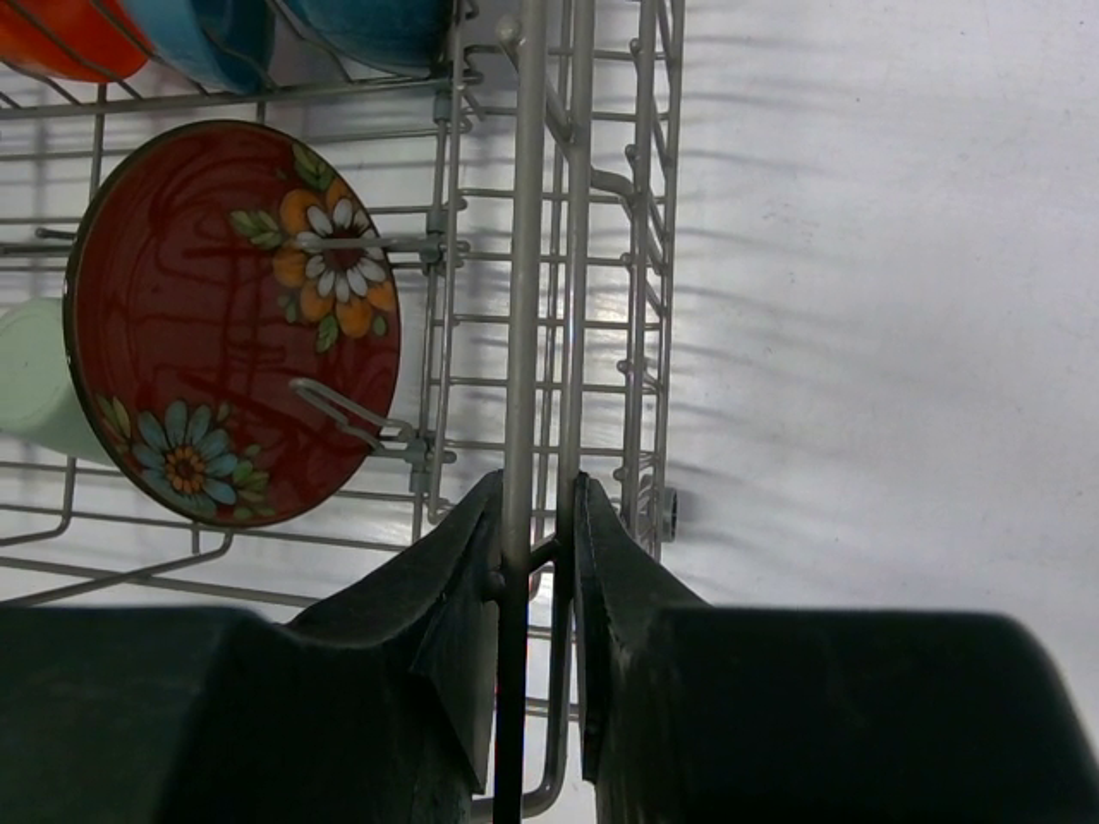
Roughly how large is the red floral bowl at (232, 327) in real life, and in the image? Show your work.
Physical size ≈ 14.9 cm
Opposite edges: (192, 124), (272, 524)
Apparent size = sqrt((272 - 192)^2 + (524 - 124)^2) = 408 px
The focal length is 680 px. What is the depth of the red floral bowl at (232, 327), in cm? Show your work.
Depth = focal length * physical size / apparent size = 680 * 14.9 / 408 = 24.8 cm
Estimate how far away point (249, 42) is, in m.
0.32
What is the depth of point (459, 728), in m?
0.08
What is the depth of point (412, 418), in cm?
36.2
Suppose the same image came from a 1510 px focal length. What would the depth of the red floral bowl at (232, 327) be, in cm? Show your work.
Depth = focal length * physical size / apparent size = 1510 * 14.9 / 408 = 55.1 cm
